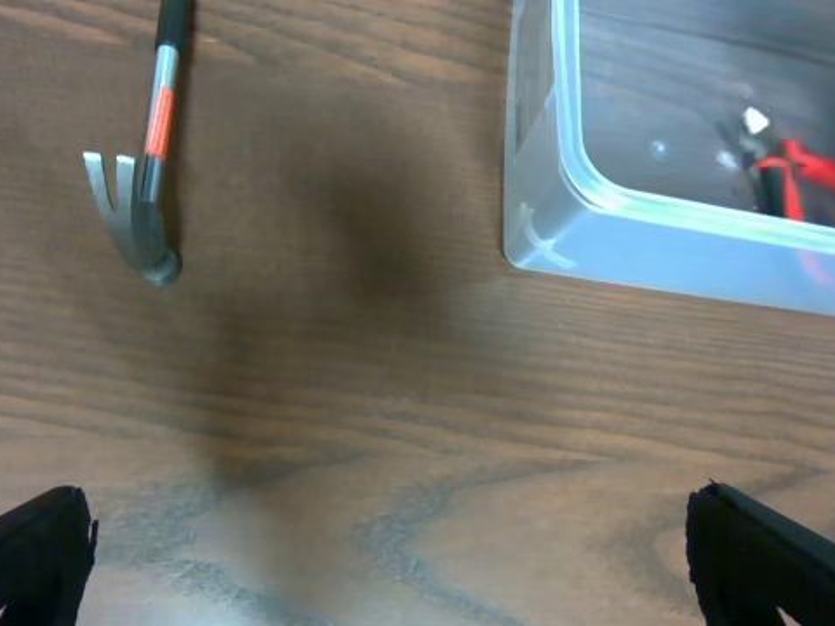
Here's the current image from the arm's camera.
| range to the pliers located at <814, 174> | 32 centimeters |
| gripper lateral delta to the container located at <580, 192> | right: 5 centimeters |
| sideways move to the pliers located at <814, 174> | right: 23 centimeters |
| lens-to-container located at <580, 192> distance | 18 centimeters |
